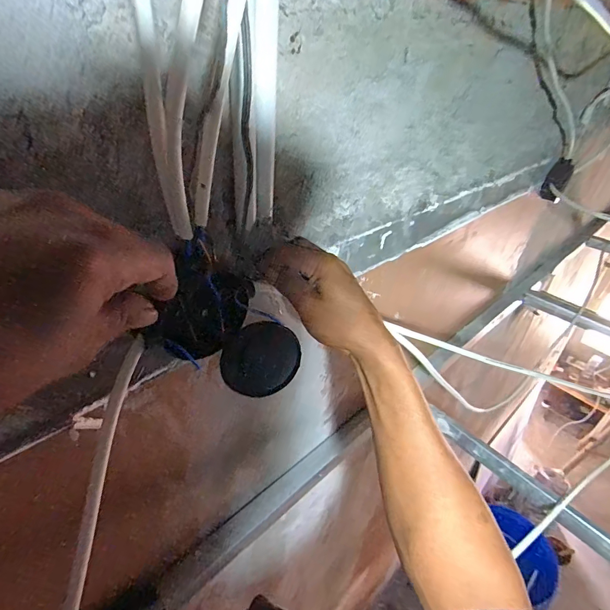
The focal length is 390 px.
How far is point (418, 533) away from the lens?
0.319 metres

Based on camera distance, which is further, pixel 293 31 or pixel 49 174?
pixel 293 31

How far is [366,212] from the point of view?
0.480 metres

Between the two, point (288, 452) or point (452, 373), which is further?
point (452, 373)

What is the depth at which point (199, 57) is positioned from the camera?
8.55 inches

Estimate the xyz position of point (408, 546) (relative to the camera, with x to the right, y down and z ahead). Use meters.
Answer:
(0.087, 0.203, 0.328)

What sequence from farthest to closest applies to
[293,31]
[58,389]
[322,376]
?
[322,376]
[293,31]
[58,389]

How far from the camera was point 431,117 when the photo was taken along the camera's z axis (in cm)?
52.3

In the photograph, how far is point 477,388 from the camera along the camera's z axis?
4.383 feet

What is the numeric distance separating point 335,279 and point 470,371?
38.43 inches

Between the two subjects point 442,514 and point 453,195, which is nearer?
point 442,514

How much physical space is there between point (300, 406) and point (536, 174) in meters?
0.677

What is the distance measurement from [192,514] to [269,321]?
0.287 m

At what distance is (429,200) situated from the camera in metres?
0.562

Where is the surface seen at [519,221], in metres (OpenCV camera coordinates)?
(0.465, -0.181, 0.848)

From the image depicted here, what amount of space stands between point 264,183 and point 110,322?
184mm

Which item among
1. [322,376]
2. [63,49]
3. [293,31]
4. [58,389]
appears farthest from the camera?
[322,376]

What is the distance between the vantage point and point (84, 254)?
290 millimetres

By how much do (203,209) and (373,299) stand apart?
0.353 meters

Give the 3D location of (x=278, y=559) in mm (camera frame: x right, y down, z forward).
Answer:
(-53, 515, 791)

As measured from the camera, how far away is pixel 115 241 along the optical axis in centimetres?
30.6

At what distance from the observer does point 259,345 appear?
399mm

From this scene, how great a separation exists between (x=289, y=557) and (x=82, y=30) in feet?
2.983
